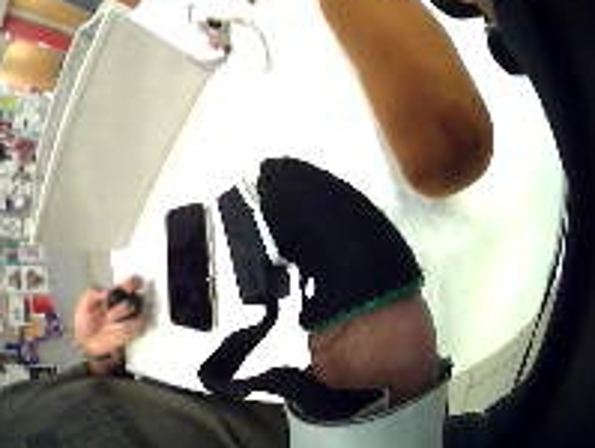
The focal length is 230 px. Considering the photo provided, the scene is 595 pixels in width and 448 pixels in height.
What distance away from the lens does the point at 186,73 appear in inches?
9.15

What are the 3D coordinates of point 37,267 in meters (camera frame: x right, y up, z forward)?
(-2.262, -0.509, 1.182)

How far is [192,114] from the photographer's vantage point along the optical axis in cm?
27.3

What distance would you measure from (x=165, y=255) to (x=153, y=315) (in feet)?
0.335

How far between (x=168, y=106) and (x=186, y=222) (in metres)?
0.156

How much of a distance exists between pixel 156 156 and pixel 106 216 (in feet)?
0.392

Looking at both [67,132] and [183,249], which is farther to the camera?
[183,249]

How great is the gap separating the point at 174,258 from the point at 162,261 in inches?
1.55

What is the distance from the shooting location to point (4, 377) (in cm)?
57.3

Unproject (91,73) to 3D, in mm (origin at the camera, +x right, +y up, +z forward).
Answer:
(-183, 156, 134)

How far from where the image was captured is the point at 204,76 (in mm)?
258

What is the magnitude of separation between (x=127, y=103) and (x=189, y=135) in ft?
0.322

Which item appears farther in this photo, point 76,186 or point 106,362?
point 106,362

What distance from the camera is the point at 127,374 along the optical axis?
0.317 metres

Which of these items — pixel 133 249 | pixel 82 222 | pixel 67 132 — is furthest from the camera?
pixel 133 249

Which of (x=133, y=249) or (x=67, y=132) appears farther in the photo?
(x=133, y=249)

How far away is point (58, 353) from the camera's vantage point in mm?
1101

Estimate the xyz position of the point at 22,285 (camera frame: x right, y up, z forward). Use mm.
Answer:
(-2227, -663, 991)

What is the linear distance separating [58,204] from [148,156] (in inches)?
5.55

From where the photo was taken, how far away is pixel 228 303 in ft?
0.837

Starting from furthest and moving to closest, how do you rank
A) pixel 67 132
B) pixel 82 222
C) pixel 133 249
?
pixel 133 249 > pixel 82 222 > pixel 67 132

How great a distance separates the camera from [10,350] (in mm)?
706

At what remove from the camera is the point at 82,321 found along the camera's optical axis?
9.15 inches
